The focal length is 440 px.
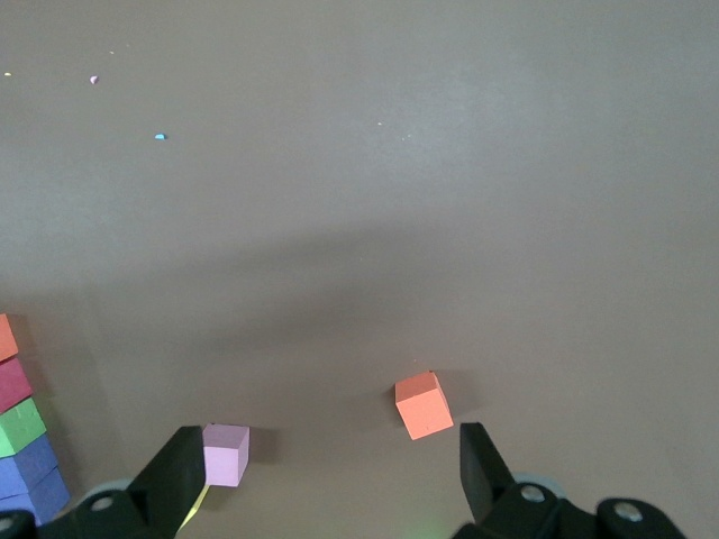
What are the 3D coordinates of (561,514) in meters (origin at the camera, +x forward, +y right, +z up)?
(0.099, 0.046, -0.056)

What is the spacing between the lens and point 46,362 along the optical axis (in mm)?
643

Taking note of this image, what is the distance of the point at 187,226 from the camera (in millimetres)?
592

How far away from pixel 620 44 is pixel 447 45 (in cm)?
21.1

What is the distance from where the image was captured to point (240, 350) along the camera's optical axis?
62.8 cm

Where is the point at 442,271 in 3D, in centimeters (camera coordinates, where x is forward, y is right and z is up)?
(59.3, 10.9, 0.0)

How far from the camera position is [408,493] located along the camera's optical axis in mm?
668

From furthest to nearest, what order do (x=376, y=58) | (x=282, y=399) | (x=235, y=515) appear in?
1. (x=235, y=515)
2. (x=282, y=399)
3. (x=376, y=58)

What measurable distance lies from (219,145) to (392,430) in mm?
472

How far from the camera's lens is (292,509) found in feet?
2.235

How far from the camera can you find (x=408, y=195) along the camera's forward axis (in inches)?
22.60

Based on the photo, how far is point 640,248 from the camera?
1.893ft

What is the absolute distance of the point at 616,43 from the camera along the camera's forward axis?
52.7 centimetres

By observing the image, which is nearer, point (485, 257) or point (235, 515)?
point (485, 257)

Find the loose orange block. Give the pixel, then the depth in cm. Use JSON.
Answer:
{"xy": [422, 405], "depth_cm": 57.6}

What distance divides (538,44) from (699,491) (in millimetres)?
686

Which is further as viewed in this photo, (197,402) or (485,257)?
(197,402)

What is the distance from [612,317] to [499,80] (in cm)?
35.5
